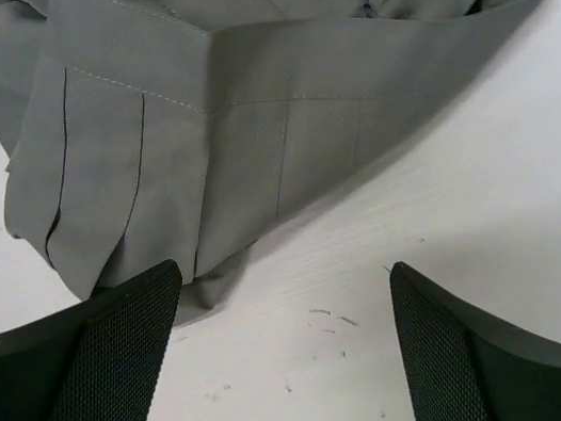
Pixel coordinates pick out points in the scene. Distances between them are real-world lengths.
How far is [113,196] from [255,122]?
9.3 cm

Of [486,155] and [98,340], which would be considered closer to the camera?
[98,340]

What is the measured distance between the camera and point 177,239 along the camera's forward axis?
25.0 centimetres

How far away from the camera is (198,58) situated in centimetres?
20.1

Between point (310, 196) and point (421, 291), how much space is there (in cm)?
15.2

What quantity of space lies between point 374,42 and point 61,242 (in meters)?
0.22

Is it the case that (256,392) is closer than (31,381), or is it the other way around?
(31,381)

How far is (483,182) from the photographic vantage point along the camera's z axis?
262 millimetres

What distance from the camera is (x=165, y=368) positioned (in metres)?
0.34

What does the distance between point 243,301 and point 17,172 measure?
0.552ft

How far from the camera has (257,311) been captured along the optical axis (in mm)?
314

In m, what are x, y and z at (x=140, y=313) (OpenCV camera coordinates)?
(-0.037, 0.028, 0.112)

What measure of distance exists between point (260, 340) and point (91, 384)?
24.0 cm

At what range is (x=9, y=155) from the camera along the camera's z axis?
1.018 feet

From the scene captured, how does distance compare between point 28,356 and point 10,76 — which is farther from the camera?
point 10,76

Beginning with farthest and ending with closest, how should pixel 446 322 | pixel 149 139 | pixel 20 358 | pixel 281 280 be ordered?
pixel 281 280
pixel 149 139
pixel 446 322
pixel 20 358

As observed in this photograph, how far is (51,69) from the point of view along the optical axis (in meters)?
0.23

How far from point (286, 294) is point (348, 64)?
0.541 feet

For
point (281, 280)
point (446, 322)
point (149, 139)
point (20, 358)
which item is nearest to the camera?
point (20, 358)

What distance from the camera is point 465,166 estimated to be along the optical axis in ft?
0.86

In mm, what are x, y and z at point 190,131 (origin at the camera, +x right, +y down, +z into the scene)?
(-47, -42, 224)

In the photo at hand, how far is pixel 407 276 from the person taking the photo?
125 mm

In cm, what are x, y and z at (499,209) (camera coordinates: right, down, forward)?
(14.2, -0.1, 26.2)
